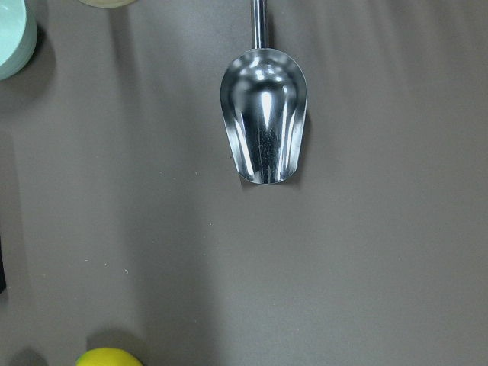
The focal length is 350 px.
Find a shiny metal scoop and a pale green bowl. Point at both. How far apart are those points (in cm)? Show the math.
Shiny metal scoop: pixel (263, 89), depth: about 39.0 cm
Pale green bowl: pixel (23, 37), depth: about 40.5 cm
Offset in the image plane: about 28.4 cm
Depth offset = 40.5 - 39.0 = 1.5 cm
Distance = sqrt(offset in the image plane^2 + depth offset^2) = sqrt(28.4^2 + 1.5^2) = 28.4 cm
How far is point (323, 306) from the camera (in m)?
0.400
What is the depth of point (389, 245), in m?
0.401
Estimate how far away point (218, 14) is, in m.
0.440
